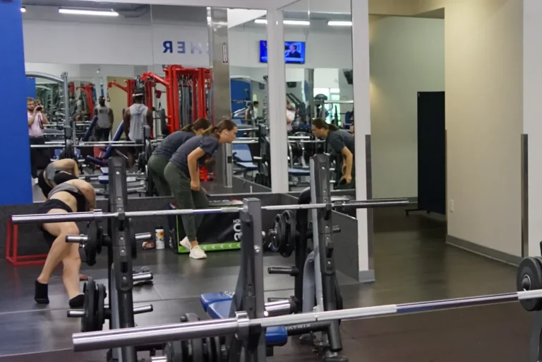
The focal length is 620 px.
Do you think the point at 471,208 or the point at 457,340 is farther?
the point at 471,208

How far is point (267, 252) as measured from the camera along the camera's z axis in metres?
6.97

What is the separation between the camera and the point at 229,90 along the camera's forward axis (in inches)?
302

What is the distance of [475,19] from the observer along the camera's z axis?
650 cm

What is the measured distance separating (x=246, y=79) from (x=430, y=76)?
11.9ft

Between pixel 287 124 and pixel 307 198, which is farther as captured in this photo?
pixel 287 124

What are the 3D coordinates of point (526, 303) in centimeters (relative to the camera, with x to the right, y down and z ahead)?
(93, 45, 225)

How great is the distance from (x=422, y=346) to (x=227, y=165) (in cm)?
429

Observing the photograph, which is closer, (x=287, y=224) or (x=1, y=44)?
(x=287, y=224)

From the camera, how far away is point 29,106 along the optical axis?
675 cm

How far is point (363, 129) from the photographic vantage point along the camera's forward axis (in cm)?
552

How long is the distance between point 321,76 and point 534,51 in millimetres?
2046

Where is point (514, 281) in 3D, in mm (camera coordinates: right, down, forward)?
(2119, 877, 5391)

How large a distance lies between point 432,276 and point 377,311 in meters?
4.08

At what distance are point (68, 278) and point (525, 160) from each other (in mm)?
3868

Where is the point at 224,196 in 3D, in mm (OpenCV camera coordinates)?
(-560, 192, 7492)

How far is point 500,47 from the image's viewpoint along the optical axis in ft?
20.0

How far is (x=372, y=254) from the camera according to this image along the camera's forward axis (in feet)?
18.5

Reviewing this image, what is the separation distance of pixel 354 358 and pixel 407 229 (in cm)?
455

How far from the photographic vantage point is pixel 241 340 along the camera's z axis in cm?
215

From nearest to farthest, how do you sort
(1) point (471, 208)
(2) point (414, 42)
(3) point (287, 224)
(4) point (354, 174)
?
(3) point (287, 224) → (4) point (354, 174) → (1) point (471, 208) → (2) point (414, 42)

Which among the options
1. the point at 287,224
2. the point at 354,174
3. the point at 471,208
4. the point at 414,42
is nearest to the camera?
the point at 287,224

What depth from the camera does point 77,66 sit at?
7.32m
